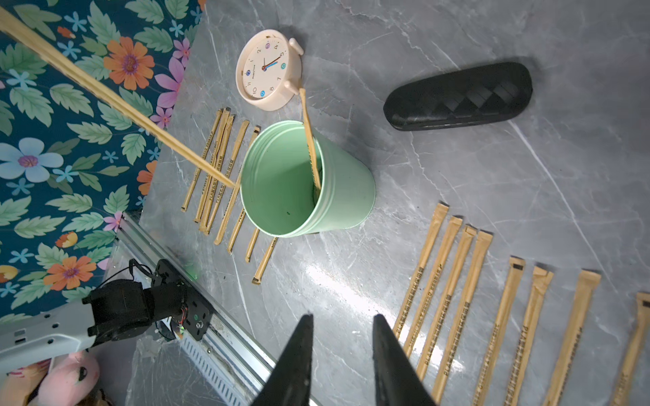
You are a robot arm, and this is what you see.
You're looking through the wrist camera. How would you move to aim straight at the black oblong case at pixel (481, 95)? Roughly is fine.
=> 16 centimetres right; 7 centimetres up
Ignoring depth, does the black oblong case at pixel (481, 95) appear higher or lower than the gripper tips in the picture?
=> higher
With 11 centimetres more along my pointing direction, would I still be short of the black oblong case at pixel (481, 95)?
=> yes
